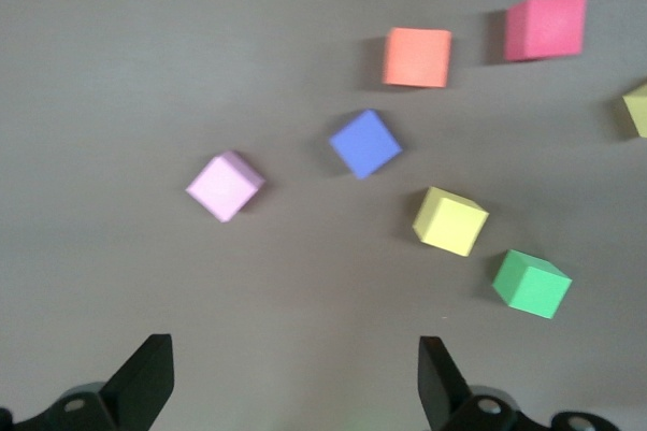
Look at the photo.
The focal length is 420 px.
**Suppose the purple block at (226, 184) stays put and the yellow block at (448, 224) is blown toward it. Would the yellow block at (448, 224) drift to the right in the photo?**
no

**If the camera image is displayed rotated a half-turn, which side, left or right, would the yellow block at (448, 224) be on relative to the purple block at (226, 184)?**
left

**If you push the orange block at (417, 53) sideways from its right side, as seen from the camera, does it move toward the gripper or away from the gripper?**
toward the gripper

